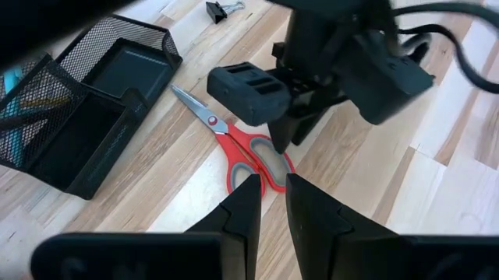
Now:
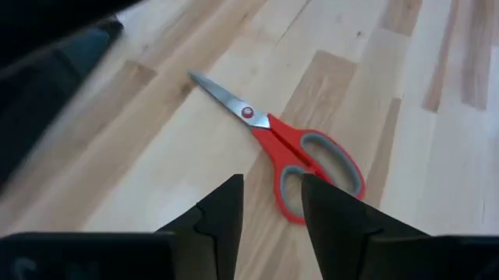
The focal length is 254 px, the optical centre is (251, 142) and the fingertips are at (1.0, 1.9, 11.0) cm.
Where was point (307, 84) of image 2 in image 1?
[332, 128]
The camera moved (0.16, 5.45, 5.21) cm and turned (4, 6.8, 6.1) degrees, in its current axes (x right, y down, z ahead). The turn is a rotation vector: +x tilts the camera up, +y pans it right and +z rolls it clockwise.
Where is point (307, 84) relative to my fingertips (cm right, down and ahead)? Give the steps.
In image 1: (332, 128)
Lens distortion: small
Without the rotation = (332, 128) rotated by (-4, -6.8, -6.1) degrees = (299, 139)
Parallax in y = 139 - 84 = 55 px
Pixels from centre = 139 - 142 = -3 px
Depth = (focal length * move down - pixels from centre * move ahead) / parallax = (254 * 5.45 - (-3) * 5.21) / 55 = (1384.3 - (-15.63)) / 55 = 1399.93 / 55 = 25.5 cm
Right of the camera = (x - centre x) * depth / focal length = (307 - 251) * 25.5 / 254 = 5.6 cm
Down from the camera = (y - centre y) * depth / focal length = (84 - 142) * 25.5 / 254 = -5.8 cm
From the fingertips = (right, down, depth) - fingertips = (5.6, -5.8, 25.5) - (1.0, 1.9, 11.0) = (4.6, -7.7, 14.5) cm
Between the fingers? no
